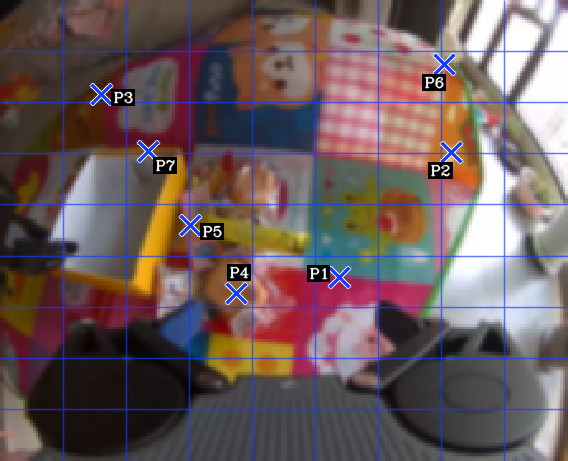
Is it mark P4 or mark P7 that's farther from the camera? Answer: Mark P7
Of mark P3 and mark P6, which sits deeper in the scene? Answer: Mark P3
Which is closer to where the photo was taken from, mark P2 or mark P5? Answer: Mark P5
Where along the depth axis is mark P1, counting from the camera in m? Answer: 0.334 m
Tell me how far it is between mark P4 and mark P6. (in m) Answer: 0.472 m
